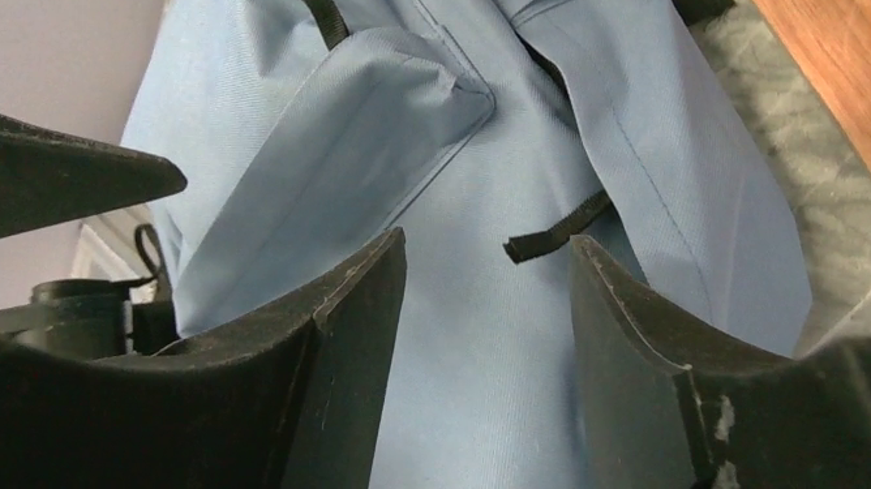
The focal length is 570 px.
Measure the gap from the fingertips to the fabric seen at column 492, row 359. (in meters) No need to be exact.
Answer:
0.08
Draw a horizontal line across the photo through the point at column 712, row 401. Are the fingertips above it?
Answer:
yes
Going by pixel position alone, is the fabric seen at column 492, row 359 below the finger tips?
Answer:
yes
